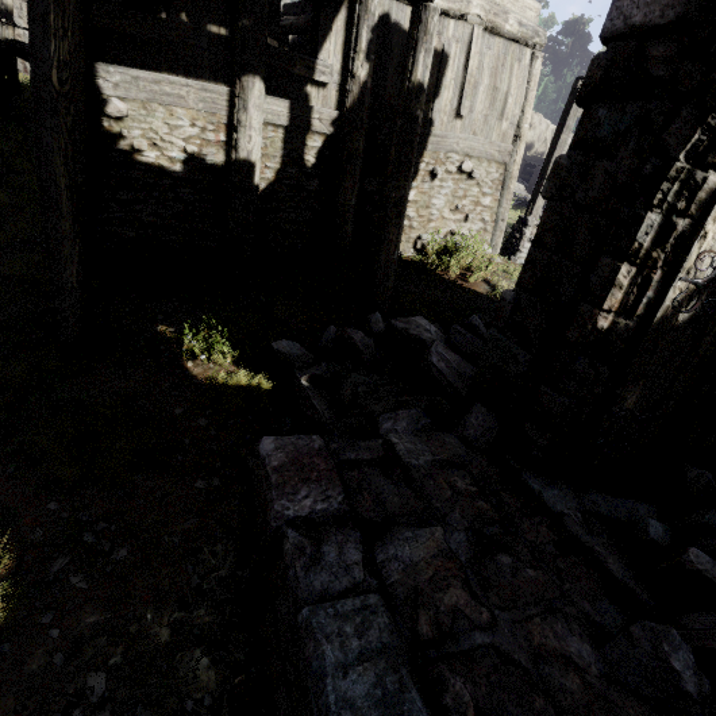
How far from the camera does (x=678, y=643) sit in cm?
246

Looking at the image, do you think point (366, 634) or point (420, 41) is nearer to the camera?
point (366, 634)

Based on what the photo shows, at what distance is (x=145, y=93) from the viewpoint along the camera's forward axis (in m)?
6.46

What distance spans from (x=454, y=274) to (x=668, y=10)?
6934 millimetres

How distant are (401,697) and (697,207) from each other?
350 cm

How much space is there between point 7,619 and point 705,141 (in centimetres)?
561

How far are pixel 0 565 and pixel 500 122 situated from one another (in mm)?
11503

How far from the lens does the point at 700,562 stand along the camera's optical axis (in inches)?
107

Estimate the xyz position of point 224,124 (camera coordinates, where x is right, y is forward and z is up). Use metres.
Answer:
(-2.26, 7.16, 3.97)

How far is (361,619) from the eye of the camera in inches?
93.7

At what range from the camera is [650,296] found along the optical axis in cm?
320

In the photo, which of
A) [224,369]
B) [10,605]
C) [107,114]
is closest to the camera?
[10,605]

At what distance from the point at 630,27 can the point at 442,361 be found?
339 cm

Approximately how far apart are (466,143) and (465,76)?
137cm

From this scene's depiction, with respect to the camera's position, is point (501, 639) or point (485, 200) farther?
point (485, 200)

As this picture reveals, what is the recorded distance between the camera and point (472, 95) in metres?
9.14

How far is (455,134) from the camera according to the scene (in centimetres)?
949

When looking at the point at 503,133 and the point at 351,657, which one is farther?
the point at 503,133

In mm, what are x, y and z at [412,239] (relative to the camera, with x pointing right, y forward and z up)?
(1326, 10323, 2893)

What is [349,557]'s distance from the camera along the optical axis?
281 cm

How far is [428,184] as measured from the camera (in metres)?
9.84

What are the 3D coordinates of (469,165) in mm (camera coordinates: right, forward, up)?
(2645, 9992, 4594)

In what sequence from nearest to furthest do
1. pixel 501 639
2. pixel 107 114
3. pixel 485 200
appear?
pixel 501 639
pixel 107 114
pixel 485 200
